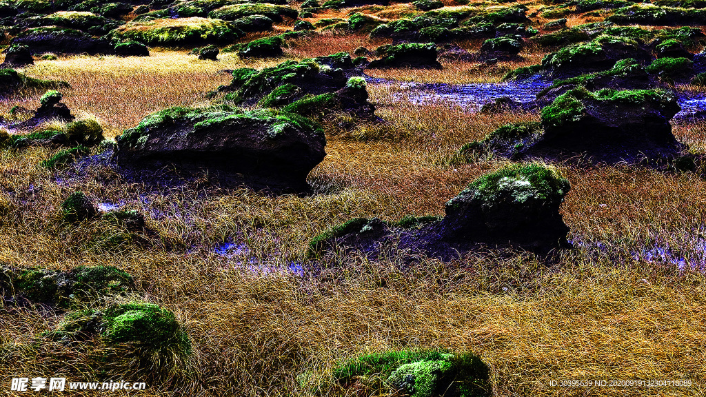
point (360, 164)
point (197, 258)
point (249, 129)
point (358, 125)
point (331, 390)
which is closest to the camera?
point (331, 390)

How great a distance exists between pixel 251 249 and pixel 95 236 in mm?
2028

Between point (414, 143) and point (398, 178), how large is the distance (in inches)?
104

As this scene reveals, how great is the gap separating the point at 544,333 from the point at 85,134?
10163 millimetres

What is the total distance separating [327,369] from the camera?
385 centimetres

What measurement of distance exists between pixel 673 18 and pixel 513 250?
122ft

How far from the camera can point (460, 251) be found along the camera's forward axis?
5.95 m

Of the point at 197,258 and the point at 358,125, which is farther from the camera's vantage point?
the point at 358,125

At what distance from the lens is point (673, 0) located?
133 ft

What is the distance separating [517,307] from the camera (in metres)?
4.84

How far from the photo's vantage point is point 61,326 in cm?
400

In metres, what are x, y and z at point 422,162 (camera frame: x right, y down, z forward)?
(1.42, -0.73, 9.99)

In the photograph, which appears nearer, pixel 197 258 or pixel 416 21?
pixel 197 258

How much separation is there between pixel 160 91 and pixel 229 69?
6706 millimetres

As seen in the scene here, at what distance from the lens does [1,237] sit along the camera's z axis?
6379mm

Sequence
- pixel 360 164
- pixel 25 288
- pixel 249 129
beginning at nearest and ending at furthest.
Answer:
pixel 25 288, pixel 249 129, pixel 360 164

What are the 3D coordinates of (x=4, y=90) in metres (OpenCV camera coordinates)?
(-12.75, -3.95, 18.05)

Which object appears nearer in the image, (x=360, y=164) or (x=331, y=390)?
(x=331, y=390)

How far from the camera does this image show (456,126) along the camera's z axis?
1253 cm

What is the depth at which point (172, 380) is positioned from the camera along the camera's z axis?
12.4 ft

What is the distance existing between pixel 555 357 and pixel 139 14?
5708cm

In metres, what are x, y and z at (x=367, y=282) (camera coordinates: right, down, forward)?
(0.16, 0.93, 5.49)

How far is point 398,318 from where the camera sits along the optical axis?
4730mm
